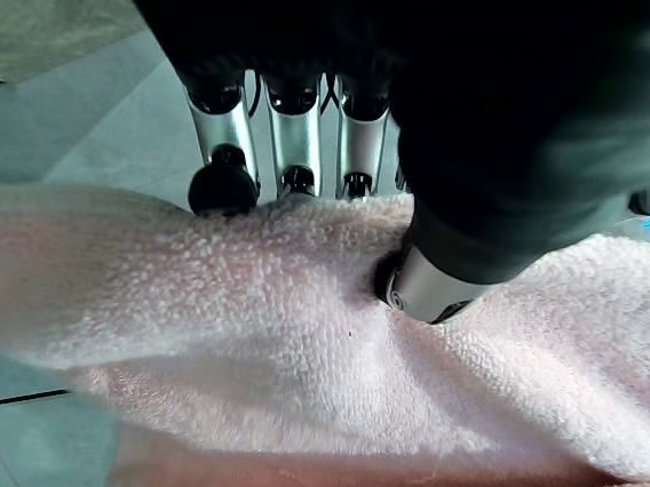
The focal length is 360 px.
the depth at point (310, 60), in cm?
It's about 7.2 cm away.
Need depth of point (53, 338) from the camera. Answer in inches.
About 5.7 in from the camera.
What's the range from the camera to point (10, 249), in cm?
Point (10, 249) sits about 15.6 cm away.
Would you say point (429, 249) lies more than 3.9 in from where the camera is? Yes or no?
no
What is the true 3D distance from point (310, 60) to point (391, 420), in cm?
They're about 12.0 cm apart.
